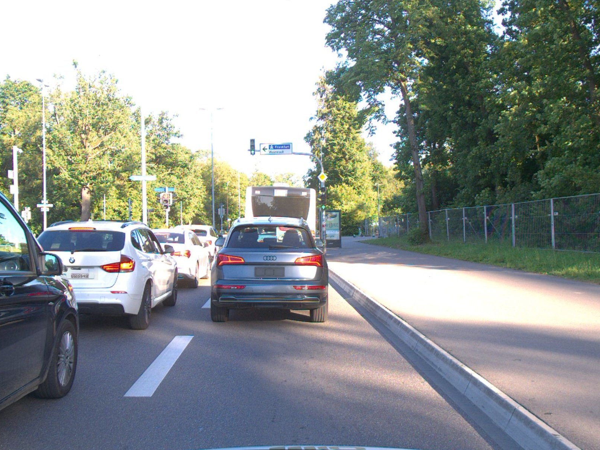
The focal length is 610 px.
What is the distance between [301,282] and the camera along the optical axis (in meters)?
8.89

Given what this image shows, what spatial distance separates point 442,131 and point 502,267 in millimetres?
25586

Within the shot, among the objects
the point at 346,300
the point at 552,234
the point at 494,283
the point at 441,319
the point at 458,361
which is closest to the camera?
the point at 458,361

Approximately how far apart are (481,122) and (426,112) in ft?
18.4

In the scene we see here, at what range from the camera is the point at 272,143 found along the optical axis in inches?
1267

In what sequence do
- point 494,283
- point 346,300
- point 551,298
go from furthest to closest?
point 494,283 → point 346,300 → point 551,298

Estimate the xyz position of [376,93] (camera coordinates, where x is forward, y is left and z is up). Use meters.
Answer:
(35.51, -4.45, 7.36)

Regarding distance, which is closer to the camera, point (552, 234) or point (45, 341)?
point (45, 341)

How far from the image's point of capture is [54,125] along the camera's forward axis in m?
62.2

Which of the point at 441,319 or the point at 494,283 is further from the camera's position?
the point at 494,283

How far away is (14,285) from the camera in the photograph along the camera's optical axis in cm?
417

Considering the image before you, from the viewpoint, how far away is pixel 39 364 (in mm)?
4718

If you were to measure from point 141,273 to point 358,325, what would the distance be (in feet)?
11.1

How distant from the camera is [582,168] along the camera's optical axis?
2055cm

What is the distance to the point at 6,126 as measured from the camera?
72813 millimetres

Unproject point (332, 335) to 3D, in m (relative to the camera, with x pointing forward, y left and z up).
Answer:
(8.57, -0.46, -1.49)

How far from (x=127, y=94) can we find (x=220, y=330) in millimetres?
57758

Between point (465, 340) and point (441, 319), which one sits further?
point (441, 319)

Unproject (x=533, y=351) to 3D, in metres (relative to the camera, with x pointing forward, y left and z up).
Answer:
(6.51, -2.48, -1.28)

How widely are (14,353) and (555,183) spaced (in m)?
22.4

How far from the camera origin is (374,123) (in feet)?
127

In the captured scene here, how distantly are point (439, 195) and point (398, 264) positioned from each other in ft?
95.1

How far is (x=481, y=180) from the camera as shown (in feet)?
110
